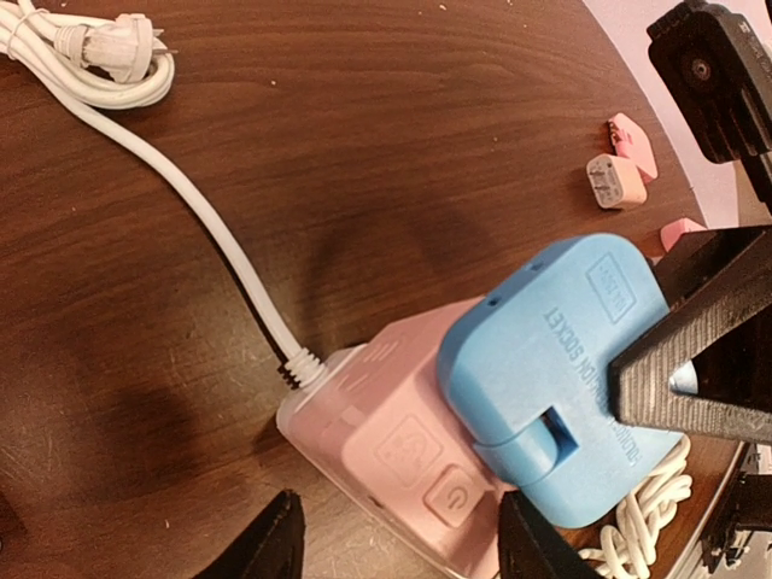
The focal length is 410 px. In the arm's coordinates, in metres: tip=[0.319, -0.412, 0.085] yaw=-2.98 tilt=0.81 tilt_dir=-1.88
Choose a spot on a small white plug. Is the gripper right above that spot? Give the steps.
Small white plug: at (122, 47)
Where the gripper would land: (400, 511)
Error right in the picture ≈ -0.111 m
Error up in the picture ≈ 0.158 m
Picture right, in the arm's axes = (cos(yaw), sin(yaw)) = (cos(-2.98), sin(-2.98)) = (-0.987, -0.161)
Picture up, in the arm's axes = (-sin(yaw), cos(yaw)) = (0.161, -0.987)
Move = error right · picture right + error up · picture up = -0.111 · (-0.987, -0.161) + 0.158 · (0.161, -0.987) = (0.135, -0.138) m
Goal = tip + move = (0.319, -0.412) + (0.135, -0.138) = (0.454, -0.550) m
Distance to move = √(0.135² + (-0.138)²) = 0.193 m
Lined up (within 0.02 m)? 0.193 ≥ 0.02, so no
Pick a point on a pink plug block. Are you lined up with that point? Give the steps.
Pink plug block: at (629, 138)
Where the gripper would land: (400, 511)
Error right in the picture ≈ 0.275 m
Error up in the picture ≈ 0.268 m
Picture right, in the arm's axes = (cos(yaw), sin(yaw)) = (cos(-2.98), sin(-2.98)) = (-0.987, -0.161)
Picture up, in the arm's axes = (-sin(yaw), cos(yaw)) = (0.161, -0.987)
Move = error right · picture right + error up · picture up = 0.275 · (-0.987, -0.161) + 0.268 · (0.161, -0.987) = (-0.228, -0.309) m
Goal = tip + move = (0.319, -0.412) + (-0.228, -0.309) = (0.091, -0.721) m
Distance to move = √((-0.228)² + (-0.309)²) = 0.384 m
Lined up (within 0.02 m)? 0.384 ≥ 0.02, so no
